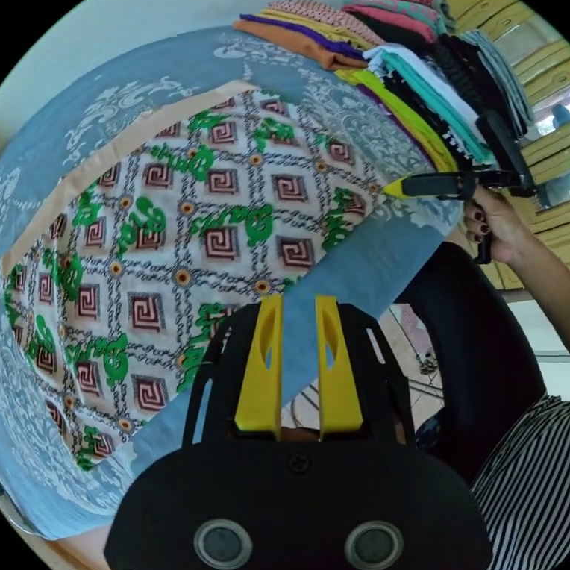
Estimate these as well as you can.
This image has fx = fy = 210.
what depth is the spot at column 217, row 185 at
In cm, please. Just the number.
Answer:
32.8
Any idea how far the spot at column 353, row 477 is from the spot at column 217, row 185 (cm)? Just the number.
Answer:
38.8
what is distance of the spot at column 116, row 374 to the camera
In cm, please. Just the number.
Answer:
23.4
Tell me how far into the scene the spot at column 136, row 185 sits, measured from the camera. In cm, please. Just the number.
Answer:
29.3
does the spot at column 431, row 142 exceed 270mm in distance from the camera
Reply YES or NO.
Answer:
YES
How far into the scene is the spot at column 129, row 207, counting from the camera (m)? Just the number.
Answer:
0.286
